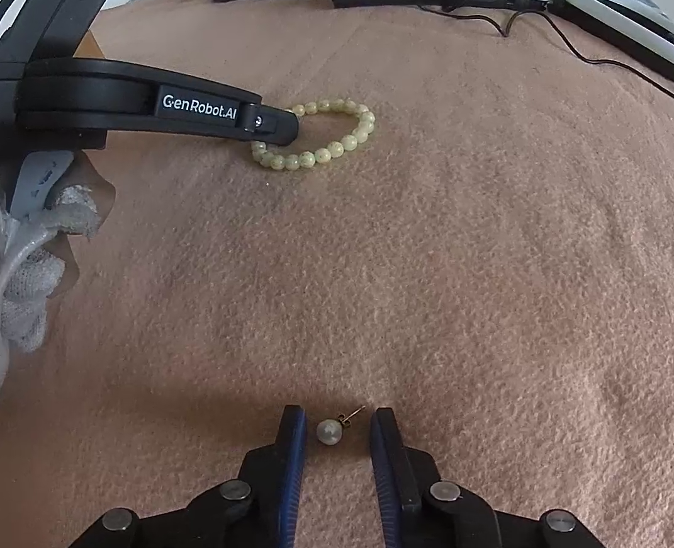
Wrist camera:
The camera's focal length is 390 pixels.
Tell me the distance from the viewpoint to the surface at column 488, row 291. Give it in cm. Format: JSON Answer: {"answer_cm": 13.5}
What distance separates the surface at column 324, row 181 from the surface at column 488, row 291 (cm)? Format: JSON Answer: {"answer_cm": 8.6}
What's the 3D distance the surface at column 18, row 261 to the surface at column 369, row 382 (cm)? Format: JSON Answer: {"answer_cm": 13.0}
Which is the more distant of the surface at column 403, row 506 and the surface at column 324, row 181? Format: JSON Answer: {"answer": "surface at column 324, row 181"}
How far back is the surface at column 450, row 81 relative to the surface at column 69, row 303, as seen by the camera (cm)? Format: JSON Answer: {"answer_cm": 5.4}
